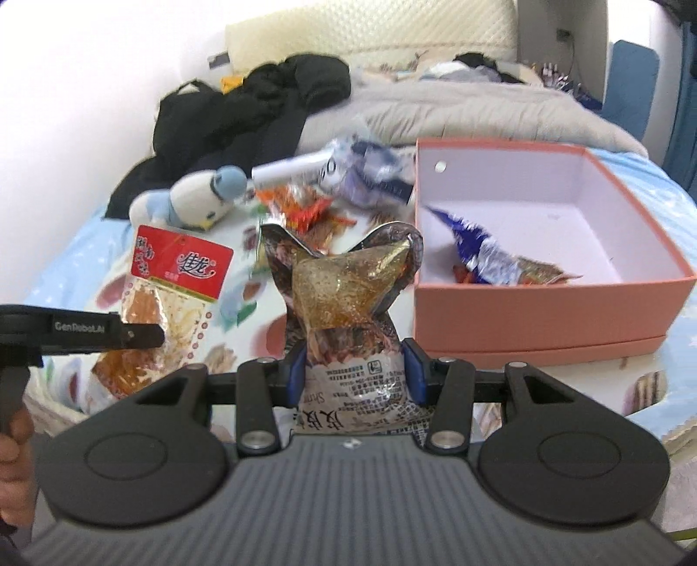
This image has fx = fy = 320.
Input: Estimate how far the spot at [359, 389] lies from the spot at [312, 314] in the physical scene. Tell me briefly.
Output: Roughly 0.034 m in a straight line.
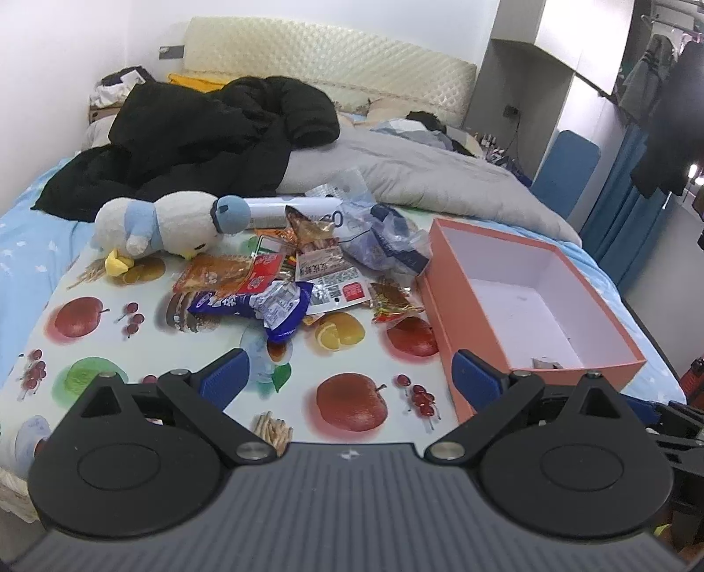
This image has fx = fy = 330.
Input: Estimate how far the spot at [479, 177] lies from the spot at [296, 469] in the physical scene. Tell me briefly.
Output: Roughly 1.158 m in a straight line.
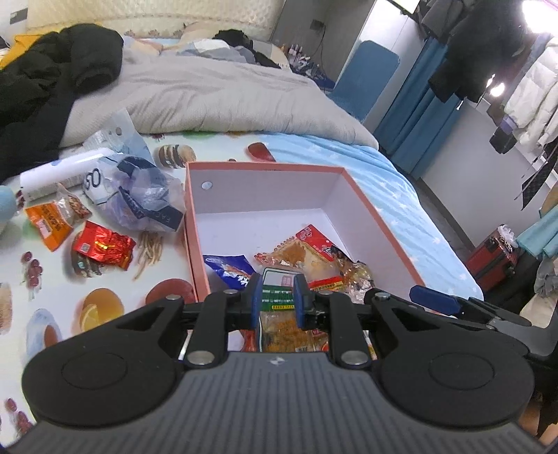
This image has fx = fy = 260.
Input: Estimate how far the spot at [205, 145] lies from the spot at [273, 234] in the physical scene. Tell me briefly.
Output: Roughly 0.294 m in a straight line.
